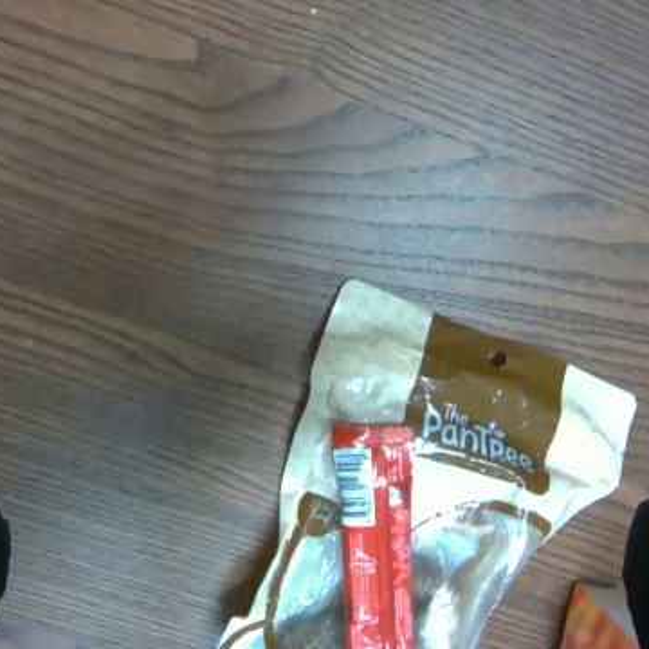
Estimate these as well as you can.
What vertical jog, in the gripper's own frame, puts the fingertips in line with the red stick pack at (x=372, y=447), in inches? 3.2 down
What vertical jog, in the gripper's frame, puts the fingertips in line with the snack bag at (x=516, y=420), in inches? 3.1 down
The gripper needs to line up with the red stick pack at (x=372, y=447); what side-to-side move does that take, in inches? 1.1 right
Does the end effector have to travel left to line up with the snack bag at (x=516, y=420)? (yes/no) no
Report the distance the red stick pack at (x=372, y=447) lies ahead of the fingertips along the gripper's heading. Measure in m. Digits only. 0.126
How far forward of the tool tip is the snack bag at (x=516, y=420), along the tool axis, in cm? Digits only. 14.2
